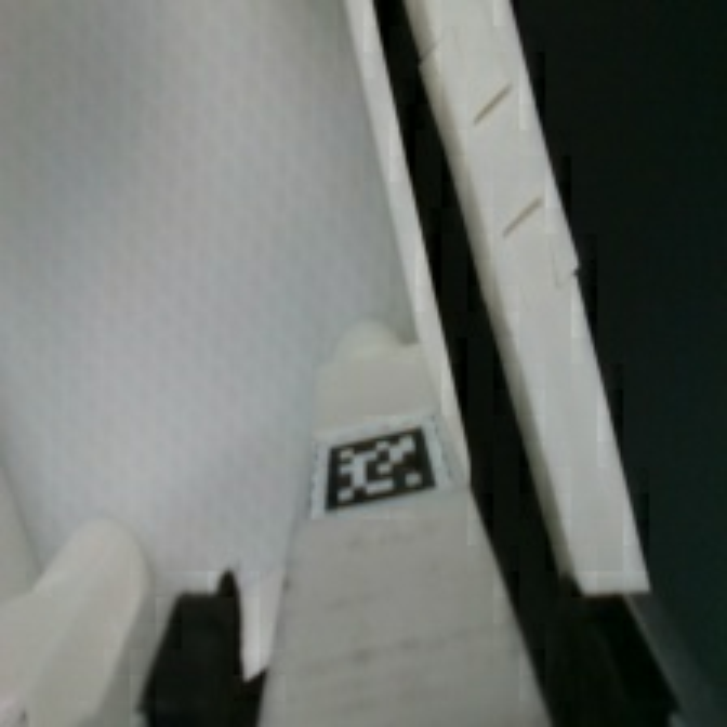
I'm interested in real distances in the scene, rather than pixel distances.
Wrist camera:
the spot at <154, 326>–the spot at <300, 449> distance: 5 cm
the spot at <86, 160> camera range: 16 cm
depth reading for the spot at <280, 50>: 16 cm
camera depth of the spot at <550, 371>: 15 cm
